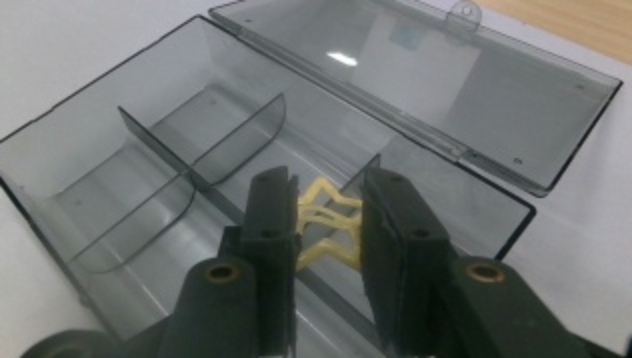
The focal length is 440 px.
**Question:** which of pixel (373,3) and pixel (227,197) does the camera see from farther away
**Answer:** pixel (373,3)

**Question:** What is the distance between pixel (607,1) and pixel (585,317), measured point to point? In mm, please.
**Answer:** 243

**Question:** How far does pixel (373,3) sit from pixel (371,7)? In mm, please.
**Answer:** 4

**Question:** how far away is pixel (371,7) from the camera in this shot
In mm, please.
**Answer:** 285

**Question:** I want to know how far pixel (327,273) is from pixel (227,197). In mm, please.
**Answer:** 62

